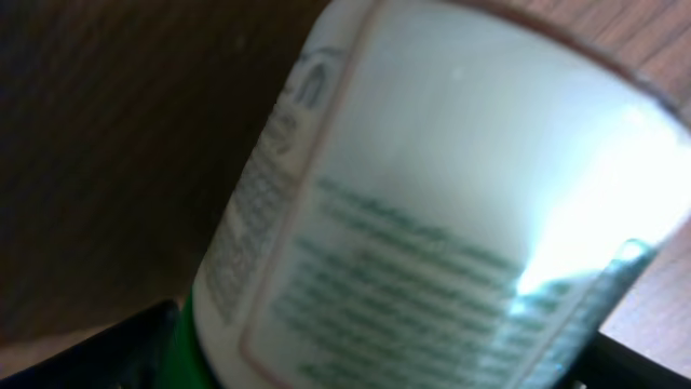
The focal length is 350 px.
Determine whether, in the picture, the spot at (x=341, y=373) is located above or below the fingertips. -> Below.
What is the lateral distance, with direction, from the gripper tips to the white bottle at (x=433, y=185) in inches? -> Right 0.6 inches.
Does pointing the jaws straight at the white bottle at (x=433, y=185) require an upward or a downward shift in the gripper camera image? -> Up.
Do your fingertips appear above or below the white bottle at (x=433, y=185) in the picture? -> Below.
